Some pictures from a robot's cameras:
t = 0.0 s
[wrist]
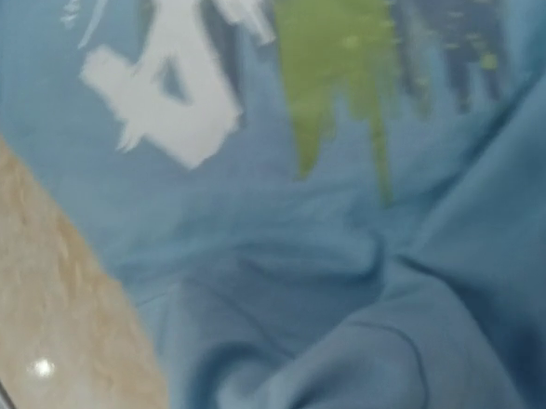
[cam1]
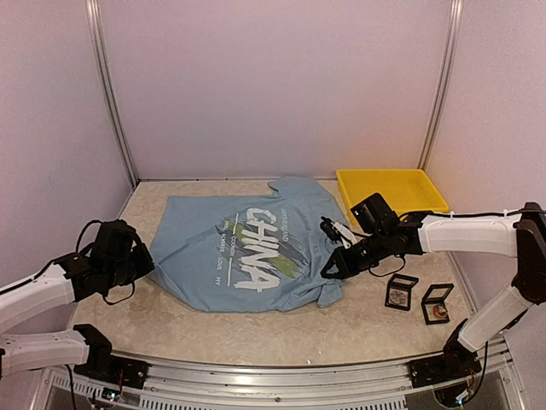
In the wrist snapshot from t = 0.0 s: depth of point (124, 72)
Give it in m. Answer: About 0.233 m.
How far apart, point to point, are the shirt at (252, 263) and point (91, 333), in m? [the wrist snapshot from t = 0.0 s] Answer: About 0.110 m.
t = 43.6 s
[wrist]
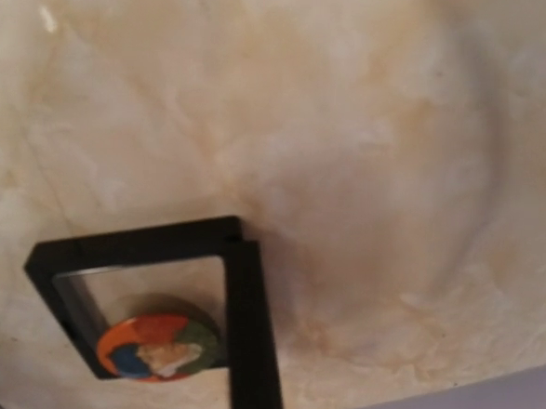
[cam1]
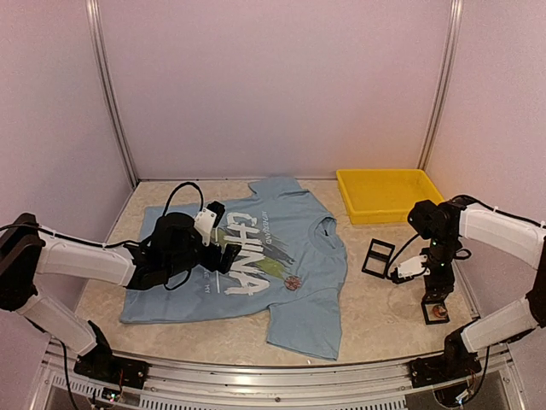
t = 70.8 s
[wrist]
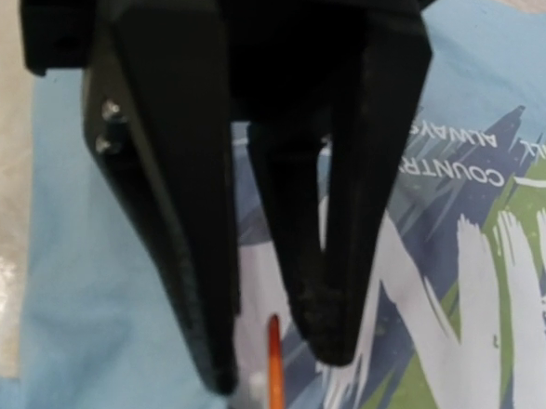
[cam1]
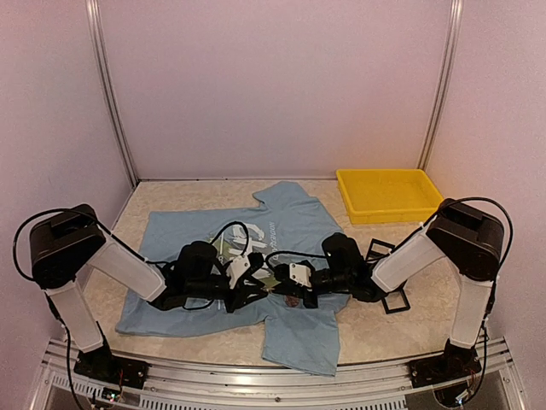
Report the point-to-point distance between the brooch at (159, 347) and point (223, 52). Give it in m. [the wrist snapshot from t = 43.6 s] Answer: About 0.104 m.
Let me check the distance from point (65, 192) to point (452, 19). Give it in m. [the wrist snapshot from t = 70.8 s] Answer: About 0.350 m.
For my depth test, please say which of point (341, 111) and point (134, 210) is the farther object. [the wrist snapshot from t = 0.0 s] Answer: Point (134, 210).
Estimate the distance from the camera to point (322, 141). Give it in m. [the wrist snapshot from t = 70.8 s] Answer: About 0.130 m.
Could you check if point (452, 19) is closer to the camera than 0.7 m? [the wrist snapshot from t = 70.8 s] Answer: Yep.
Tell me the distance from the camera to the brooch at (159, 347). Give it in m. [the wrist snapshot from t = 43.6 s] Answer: About 0.161 m.
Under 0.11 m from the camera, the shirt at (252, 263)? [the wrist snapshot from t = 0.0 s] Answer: Nope.
